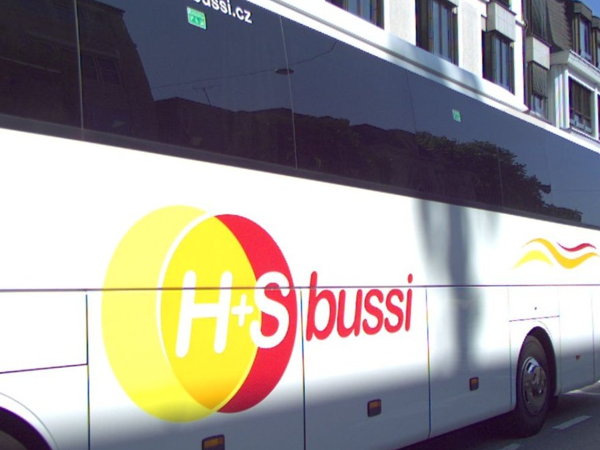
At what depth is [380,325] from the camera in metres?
4.86

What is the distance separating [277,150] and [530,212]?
12.5 ft

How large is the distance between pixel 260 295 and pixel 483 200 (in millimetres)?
2999

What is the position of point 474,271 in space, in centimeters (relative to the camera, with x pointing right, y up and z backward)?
(156, -41, -611)

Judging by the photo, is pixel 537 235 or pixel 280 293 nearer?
pixel 280 293

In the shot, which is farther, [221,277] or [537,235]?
[537,235]

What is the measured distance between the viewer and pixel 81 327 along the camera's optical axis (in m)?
3.00

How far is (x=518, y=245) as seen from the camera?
6.89 metres

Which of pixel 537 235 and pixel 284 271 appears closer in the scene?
pixel 284 271

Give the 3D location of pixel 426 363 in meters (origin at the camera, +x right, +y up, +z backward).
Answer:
(1.00, -1.07, -5.31)

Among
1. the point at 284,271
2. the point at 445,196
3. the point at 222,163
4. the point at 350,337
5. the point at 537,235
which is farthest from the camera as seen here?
the point at 537,235

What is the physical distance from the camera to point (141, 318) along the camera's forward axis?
327 cm

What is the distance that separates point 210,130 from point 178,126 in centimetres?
17

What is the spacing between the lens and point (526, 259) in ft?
22.9

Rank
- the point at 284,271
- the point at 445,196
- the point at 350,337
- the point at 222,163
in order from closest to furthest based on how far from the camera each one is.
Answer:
the point at 222,163
the point at 284,271
the point at 350,337
the point at 445,196

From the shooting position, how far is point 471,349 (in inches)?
233

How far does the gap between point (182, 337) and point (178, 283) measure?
0.93 ft

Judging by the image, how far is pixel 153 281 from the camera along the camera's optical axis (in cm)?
336

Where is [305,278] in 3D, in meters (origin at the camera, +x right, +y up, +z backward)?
(0.03, -0.34, -4.30)

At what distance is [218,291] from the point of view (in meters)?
3.70

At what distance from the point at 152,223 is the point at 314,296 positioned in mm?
1363

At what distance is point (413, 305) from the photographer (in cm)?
525

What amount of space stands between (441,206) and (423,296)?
81cm
